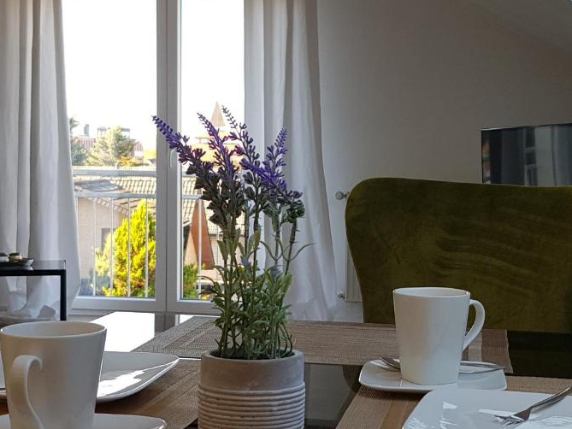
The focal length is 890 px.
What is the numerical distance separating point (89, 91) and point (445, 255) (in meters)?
4.03

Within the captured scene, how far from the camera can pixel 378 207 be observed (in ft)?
6.84

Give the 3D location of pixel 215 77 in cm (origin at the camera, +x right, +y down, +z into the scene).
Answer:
(-43, -84, 547)

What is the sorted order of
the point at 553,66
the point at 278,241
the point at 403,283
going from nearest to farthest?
the point at 278,241
the point at 403,283
the point at 553,66

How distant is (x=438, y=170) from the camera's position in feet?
16.9

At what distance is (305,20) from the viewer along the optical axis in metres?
4.96

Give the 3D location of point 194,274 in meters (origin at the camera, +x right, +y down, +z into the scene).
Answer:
(-0.57, 0.37, 5.56)

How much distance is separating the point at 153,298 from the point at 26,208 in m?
0.95

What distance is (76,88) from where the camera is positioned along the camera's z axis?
565 centimetres

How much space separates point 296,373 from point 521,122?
4.44 m

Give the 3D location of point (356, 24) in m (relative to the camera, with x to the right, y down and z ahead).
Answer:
(0.41, -1.12, 5.24)

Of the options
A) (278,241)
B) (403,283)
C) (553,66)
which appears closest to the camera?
(278,241)

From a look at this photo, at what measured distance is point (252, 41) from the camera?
5.05 m

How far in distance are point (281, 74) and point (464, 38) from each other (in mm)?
1079

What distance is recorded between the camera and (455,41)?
5101 mm

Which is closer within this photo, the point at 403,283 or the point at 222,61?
the point at 403,283

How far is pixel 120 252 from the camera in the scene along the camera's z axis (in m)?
5.69

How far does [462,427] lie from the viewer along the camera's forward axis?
0.90m

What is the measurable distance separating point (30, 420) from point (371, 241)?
133 centimetres

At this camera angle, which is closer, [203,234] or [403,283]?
[403,283]

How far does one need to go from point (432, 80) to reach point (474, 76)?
0.25m

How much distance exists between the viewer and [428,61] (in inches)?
203
